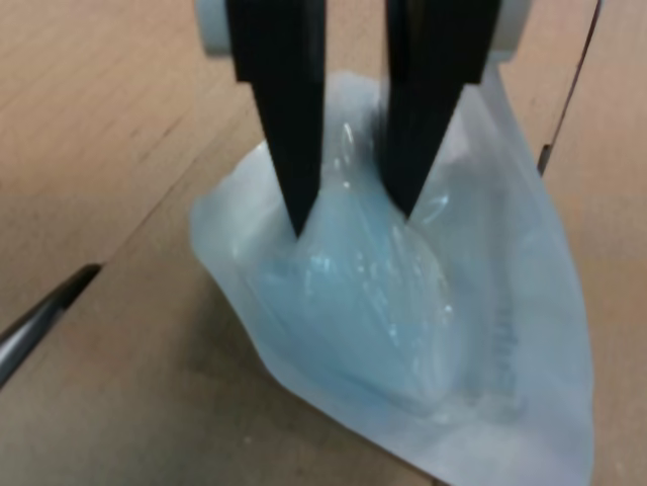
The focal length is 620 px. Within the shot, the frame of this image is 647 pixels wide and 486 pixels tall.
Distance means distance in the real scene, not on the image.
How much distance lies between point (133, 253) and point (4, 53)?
3.04 inches

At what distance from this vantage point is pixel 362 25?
0.600 feet

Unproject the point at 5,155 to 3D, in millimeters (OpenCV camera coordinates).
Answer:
(-72, -20, 143)

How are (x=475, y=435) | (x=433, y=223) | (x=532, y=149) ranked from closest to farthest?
(x=475, y=435), (x=433, y=223), (x=532, y=149)

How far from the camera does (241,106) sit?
15.8 centimetres

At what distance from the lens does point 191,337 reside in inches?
4.63

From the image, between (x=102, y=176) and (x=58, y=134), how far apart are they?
1.8 centimetres

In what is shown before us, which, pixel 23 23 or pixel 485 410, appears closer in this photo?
pixel 485 410

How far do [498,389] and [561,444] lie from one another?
1.3 centimetres

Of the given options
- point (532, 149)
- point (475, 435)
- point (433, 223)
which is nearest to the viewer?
point (475, 435)

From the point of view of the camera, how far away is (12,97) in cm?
15.4

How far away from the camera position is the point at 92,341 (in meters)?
0.116

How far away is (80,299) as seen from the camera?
12.1 centimetres

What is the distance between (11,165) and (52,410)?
0.201 ft

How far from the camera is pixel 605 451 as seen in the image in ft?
0.360

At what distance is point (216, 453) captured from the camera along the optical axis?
0.344ft

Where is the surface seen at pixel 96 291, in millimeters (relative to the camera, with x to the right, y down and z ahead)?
(-45, 10, 122)

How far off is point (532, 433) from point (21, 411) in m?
0.086

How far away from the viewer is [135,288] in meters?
0.123

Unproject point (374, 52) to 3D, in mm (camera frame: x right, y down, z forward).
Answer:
(14, -53, 176)

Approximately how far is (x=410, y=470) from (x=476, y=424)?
13mm

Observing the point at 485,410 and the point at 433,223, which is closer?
the point at 485,410
